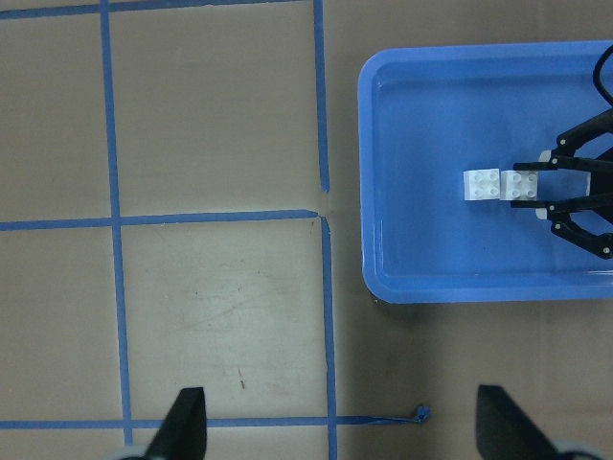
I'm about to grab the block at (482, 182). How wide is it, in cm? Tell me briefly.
About 3.7 cm, judging by the image.
